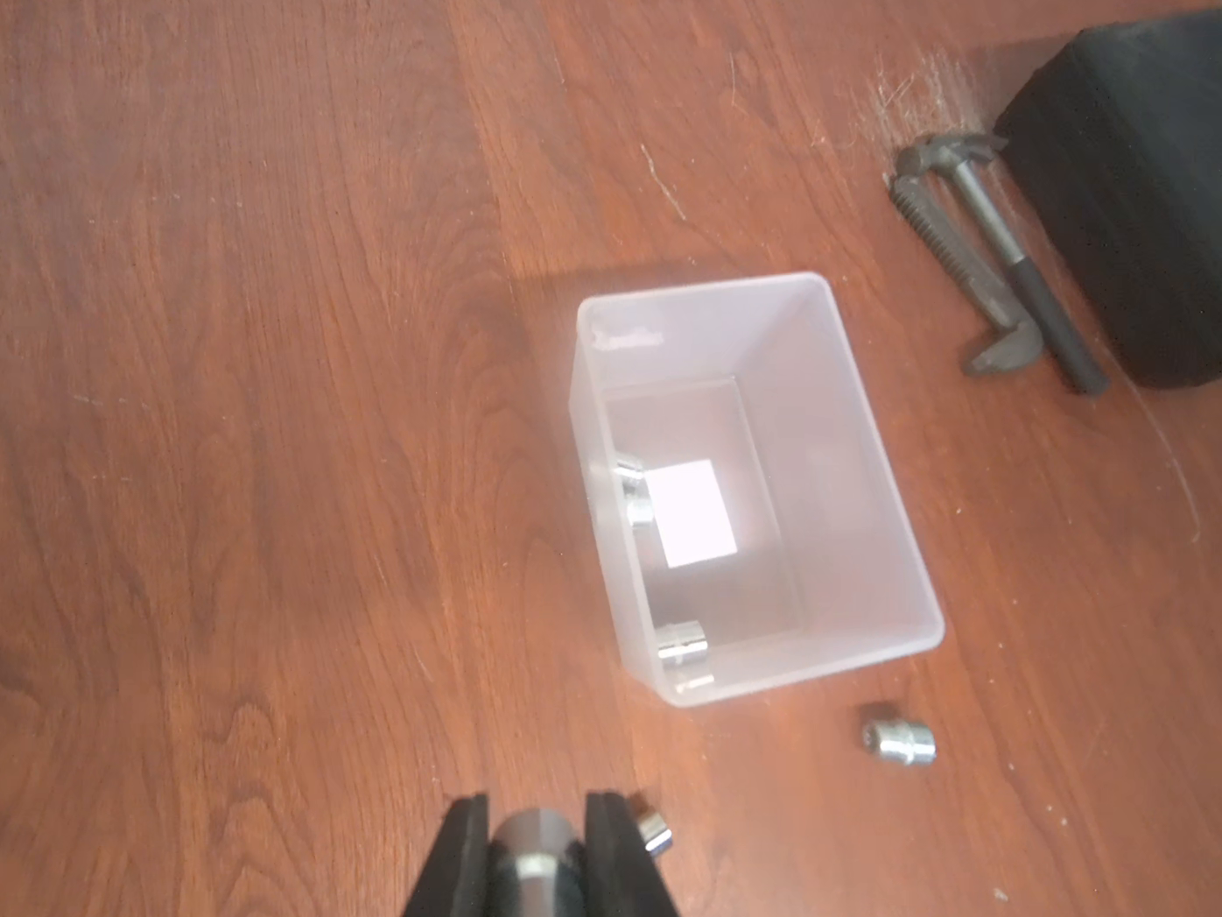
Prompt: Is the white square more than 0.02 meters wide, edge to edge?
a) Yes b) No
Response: a) Yes

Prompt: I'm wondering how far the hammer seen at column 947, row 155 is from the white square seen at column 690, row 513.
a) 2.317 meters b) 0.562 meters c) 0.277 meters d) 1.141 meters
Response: c) 0.277 meters

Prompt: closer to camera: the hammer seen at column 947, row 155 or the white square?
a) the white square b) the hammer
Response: a) the white square

